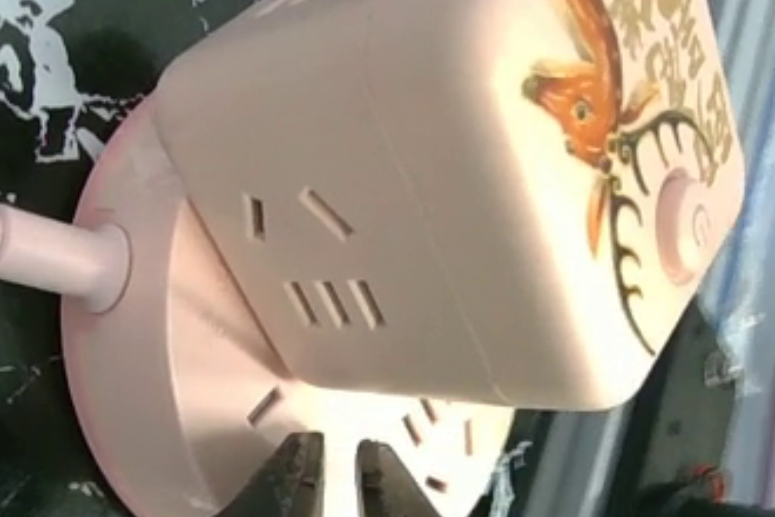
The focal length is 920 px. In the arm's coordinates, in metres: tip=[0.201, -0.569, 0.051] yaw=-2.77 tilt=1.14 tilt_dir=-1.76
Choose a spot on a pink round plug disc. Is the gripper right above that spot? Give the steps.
Pink round plug disc: pixel (186, 400)
Going straight down, the gripper lands at: (332, 468)
Offset right in the picture ≈ -0.027 m
Offset up in the picture ≈ 0.011 m
Picture right, in the arm's axes = (cos(yaw), sin(yaw)) = (cos(-2.77), sin(-2.77)) = (-0.932, -0.363)
Picture up, in the arm's axes = (-sin(yaw), cos(yaw)) = (0.363, -0.932)
Move = offset right × picture right + offset up × picture up = -0.027 × (-0.932, -0.363) + 0.011 × (0.363, -0.932) = (0.029, 0.000) m
Goal = tip + move = (0.201, -0.569) + (0.029, 0.000) = (0.230, -0.569) m
Length of the move = √(0.029² + 0.000²) = 0.029 m
Lined up (within 0.02 m)? 0.029 ≥ 0.02, so no
